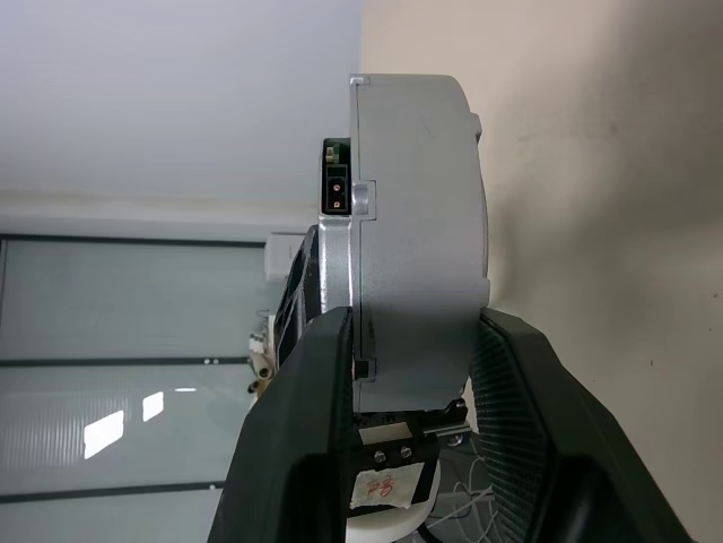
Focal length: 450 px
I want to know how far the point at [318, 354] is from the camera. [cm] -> 7.4 centimetres.
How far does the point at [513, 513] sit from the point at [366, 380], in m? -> 0.037 metres.
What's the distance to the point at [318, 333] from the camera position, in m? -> 0.080 metres.
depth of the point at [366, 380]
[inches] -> 3.8 inches.
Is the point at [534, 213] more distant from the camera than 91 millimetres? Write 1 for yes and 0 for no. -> 1
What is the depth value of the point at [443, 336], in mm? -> 93 millimetres.
